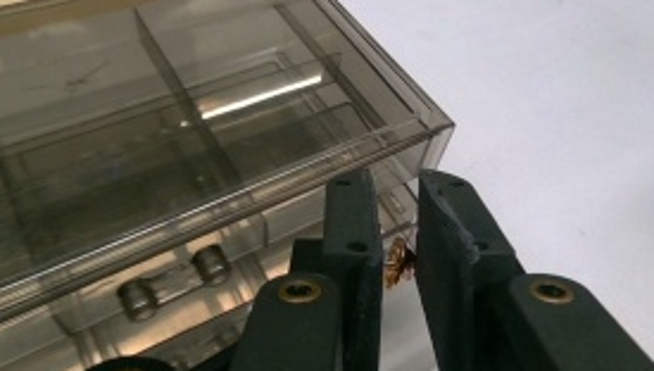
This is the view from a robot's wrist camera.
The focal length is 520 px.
depth of pixel column 322, row 284 - 8 centimeters
depth of pixel column 200, row 27 - 27 centimeters
depth of pixel column 279, row 1 - 27 centimeters
depth of pixel column 281, row 224 - 19 centimeters
depth of pixel column 419, row 115 - 20 centimeters
